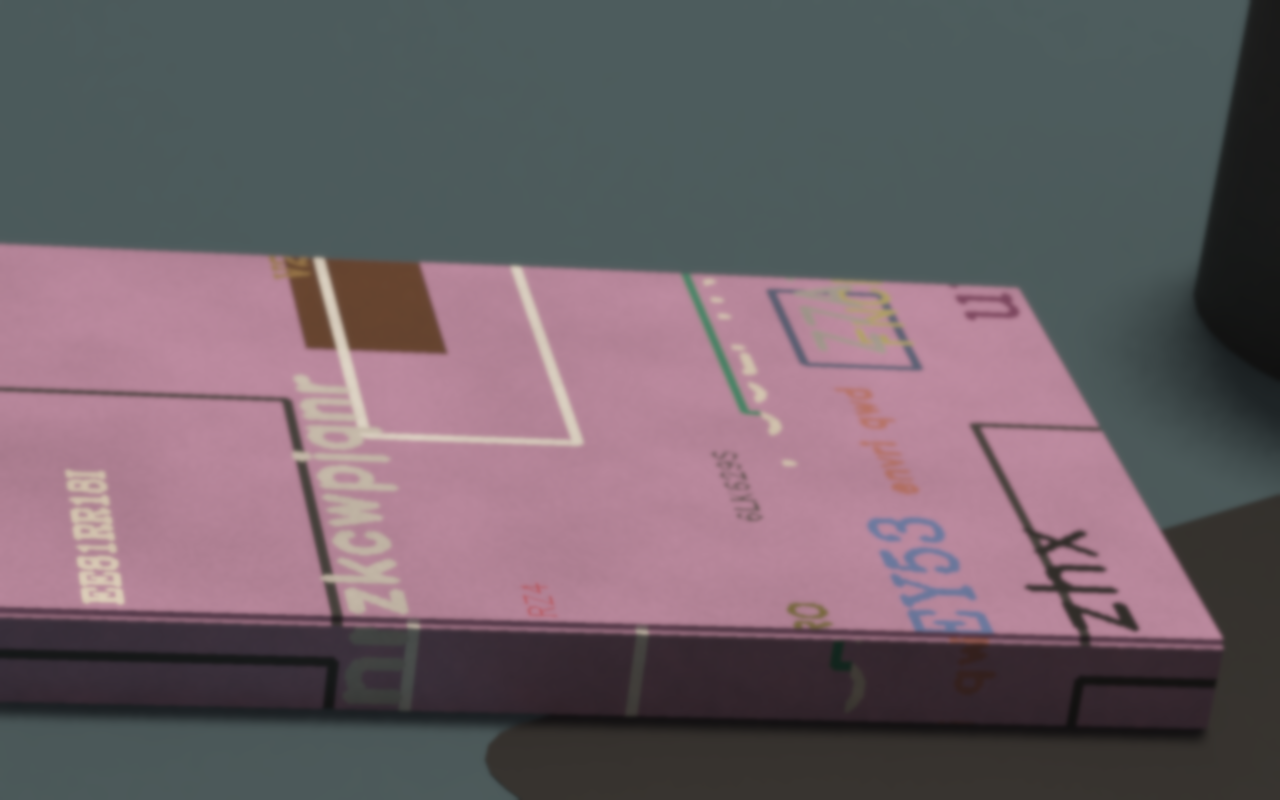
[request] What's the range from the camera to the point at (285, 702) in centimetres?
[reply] 61.6
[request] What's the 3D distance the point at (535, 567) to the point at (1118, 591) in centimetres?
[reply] 8.4
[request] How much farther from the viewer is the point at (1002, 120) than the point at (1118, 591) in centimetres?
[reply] 20.0
